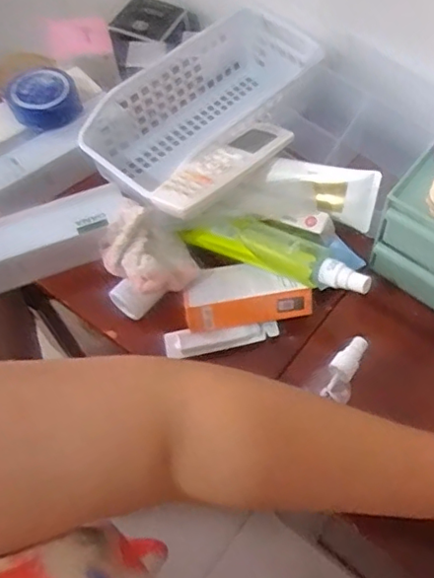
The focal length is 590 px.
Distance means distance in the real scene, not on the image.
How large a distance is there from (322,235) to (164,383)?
0.245 m

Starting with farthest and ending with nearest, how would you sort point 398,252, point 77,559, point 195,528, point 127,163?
1. point 195,528
2. point 127,163
3. point 398,252
4. point 77,559

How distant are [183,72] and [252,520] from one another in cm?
65.5

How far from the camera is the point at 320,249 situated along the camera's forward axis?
509mm

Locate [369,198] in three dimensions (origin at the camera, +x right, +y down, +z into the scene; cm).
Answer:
(14.5, -8.7, 54.0)

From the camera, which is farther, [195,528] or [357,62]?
[195,528]

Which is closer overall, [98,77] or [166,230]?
[166,230]

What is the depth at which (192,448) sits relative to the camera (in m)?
0.355

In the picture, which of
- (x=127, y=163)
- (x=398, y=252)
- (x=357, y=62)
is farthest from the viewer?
(x=127, y=163)

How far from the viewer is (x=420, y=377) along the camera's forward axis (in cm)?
56.5

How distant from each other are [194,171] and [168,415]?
25.5cm

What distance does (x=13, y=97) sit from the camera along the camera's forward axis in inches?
23.76

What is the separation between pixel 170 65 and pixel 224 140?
0.379 feet

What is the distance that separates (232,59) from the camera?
0.681 m

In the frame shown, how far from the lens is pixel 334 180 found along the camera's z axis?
55.5cm

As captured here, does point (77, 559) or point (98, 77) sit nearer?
point (77, 559)

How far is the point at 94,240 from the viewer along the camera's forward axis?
56.9 cm

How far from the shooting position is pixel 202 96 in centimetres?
68.8

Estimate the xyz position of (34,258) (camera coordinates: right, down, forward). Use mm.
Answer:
(-163, -29, 571)

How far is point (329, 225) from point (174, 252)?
0.476ft

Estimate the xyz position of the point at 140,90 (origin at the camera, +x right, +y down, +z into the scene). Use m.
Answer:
(-0.076, -0.206, 0.621)

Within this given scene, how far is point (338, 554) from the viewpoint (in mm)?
765

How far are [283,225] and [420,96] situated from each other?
0.768 ft
